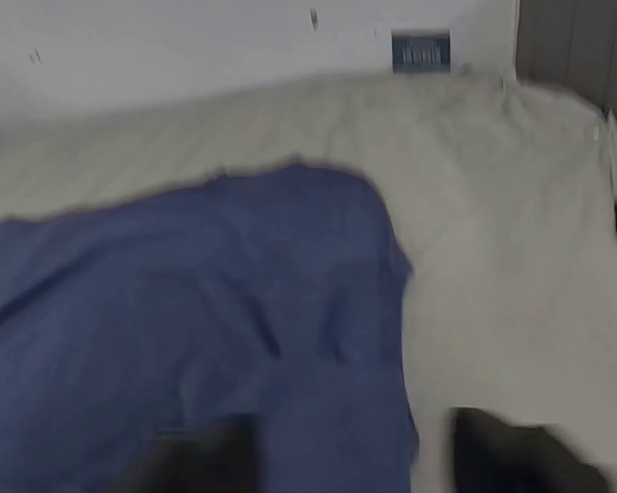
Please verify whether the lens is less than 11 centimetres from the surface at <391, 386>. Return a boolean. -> False
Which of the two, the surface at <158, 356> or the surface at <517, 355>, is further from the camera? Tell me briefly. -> Probably the surface at <158, 356>.
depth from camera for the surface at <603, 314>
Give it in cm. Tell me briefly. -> Estimated at 28 centimetres.
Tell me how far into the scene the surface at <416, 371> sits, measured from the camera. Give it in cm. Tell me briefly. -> Around 29 centimetres.
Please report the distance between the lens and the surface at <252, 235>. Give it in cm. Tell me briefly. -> 44 centimetres or so.
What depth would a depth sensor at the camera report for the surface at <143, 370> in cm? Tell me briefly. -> 32 centimetres.
